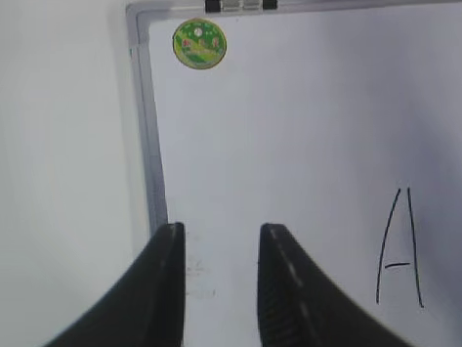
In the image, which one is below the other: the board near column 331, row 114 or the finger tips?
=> the finger tips
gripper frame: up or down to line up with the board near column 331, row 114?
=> down
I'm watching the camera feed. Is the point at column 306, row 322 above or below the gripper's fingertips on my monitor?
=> below
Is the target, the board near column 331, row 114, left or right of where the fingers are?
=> right
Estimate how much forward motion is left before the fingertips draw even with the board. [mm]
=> 355
